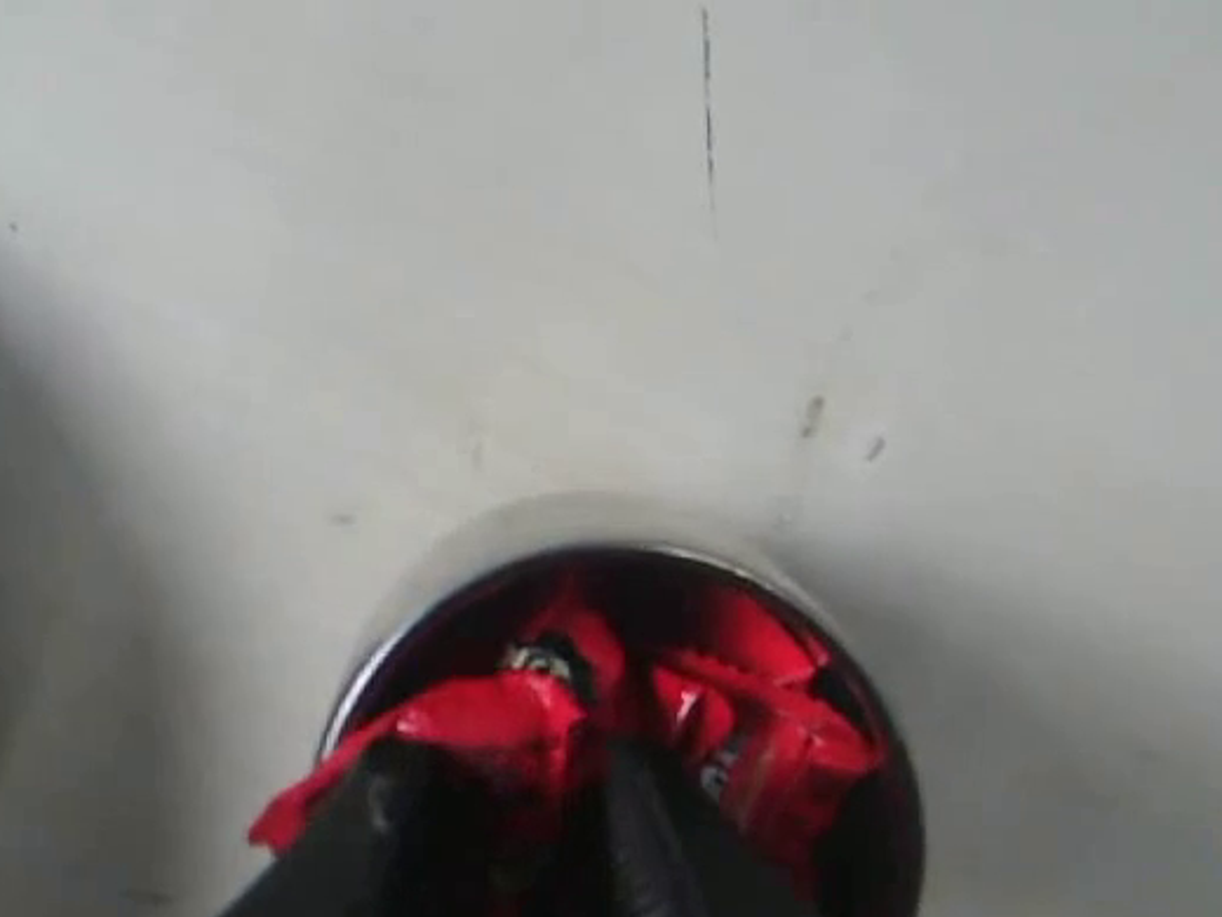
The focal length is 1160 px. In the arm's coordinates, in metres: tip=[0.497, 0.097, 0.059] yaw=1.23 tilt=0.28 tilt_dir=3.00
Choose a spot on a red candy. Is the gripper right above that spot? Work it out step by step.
Red candy: at (497, 715)
Going straight down, the gripper lands at: (521, 821)
Error right in the image ≈ -0.002 m
Error up in the image ≈ 0.012 m
Image right, in the arm's axes = (cos(yaw), sin(yaw)) = (cos(1.23), sin(1.23)) = (0.334, 0.942)
Image up, in the arm's axes = (-sin(yaw), cos(yaw)) = (-0.942, 0.334)
Move = error right × image right + error up × image up = -0.002 × (0.334, 0.942) + 0.012 × (-0.942, 0.334) = (-0.012, 0.002) m
Goal = tip + move = (0.497, 0.097) + (-0.012, 0.002) = (0.485, 0.099) m
Length of the move = √((-0.012)² + 0.002²) = 0.012 m
Lined up (within 0.02 m)? 0.012 < 0.02, so yes
